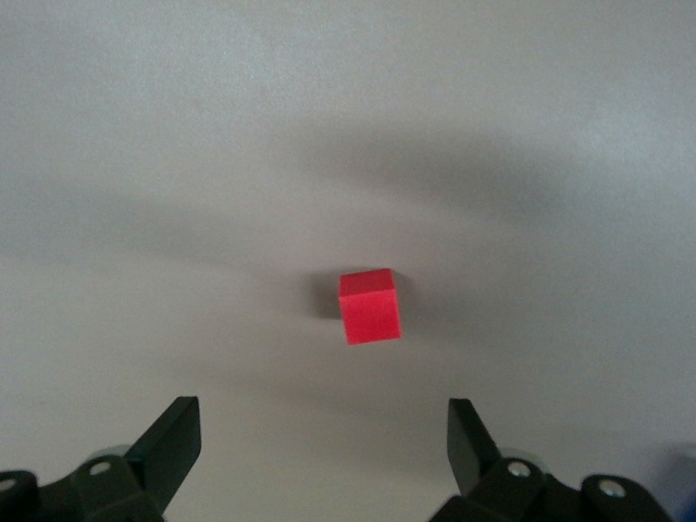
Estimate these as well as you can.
will need to grip the red cube located at (x=365, y=293), how wide is it
Use cm. Reply in plain English.
Around 3.2 cm, I'd say.
Looking at this photo, what's the depth of the red cube located at (x=365, y=293) (cm)? Reply in plain English.
Its depth is about 23.7 cm.
